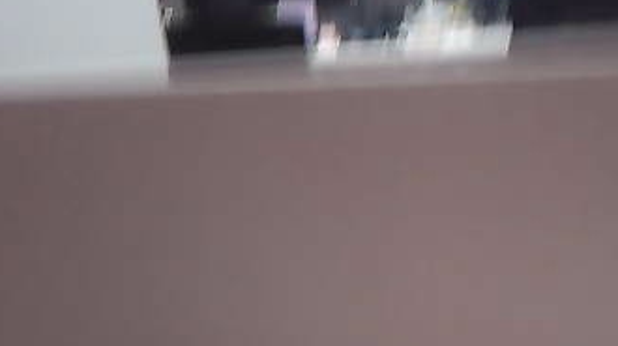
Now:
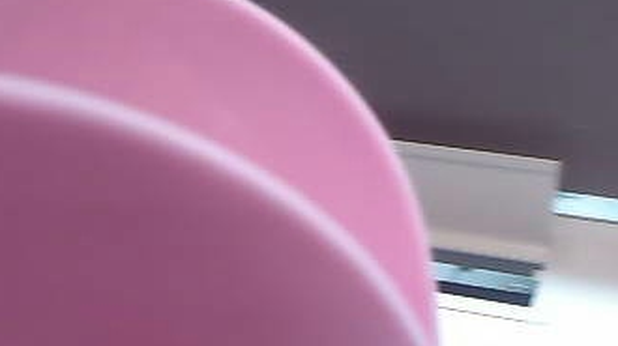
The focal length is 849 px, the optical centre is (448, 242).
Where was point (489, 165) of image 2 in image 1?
out of view
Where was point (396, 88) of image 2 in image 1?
out of view
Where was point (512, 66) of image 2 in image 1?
out of view
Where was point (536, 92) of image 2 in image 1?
out of view
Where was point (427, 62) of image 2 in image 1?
out of view
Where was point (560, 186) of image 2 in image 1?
out of view
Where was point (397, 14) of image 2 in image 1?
out of view
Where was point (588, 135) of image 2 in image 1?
out of view
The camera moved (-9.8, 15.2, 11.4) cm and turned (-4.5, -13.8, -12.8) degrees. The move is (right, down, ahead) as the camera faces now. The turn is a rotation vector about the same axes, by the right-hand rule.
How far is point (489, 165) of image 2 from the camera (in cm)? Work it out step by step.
In image 1: out of view, so can't triangulate
Estimated depth ≈ 57.0 cm
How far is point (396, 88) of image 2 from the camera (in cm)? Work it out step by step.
In image 1: out of view, so can't triangulate
Estimated depth ≈ 58.2 cm
